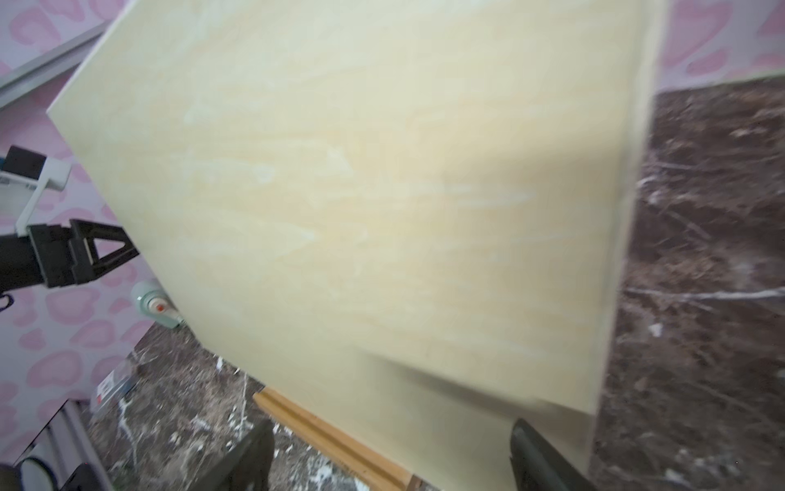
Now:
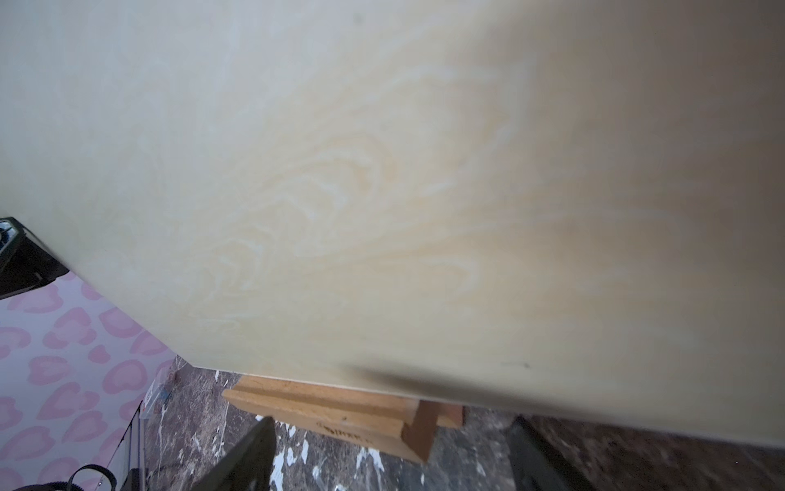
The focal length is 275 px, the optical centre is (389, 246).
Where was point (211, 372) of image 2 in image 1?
[210, 362]
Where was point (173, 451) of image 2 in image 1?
[158, 437]
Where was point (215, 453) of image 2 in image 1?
[234, 428]
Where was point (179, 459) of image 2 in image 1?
[174, 441]
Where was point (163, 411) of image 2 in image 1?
[124, 405]
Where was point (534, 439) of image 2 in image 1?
on the gripper
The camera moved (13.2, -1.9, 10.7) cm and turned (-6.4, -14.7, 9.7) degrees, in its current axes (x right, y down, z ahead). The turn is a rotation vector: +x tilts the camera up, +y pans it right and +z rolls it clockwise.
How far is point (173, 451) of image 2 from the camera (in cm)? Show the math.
Match in image 1: (158, 437)
Lens distortion: small, but non-square pixels can throw off triangulation
Depth by eye ≈ 39.4 cm
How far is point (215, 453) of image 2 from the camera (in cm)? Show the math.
Match in image 1: (234, 428)
Lens distortion: small, but non-square pixels can throw off triangulation
Depth by eye ≈ 31.1 cm
